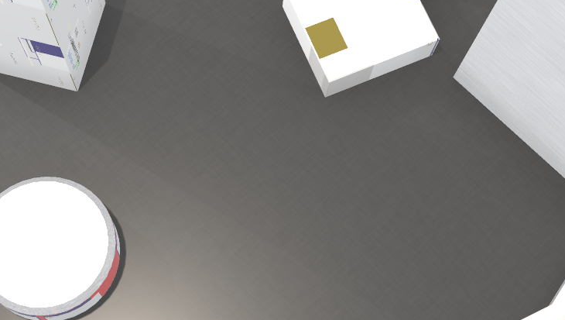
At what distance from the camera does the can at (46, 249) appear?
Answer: It's 61.0 cm away.
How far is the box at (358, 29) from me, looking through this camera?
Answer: 66.9 cm or so.
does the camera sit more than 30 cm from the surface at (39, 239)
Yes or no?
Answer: Yes.
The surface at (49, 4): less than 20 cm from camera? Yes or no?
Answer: No.
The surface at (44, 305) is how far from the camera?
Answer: 60.1 cm or so.
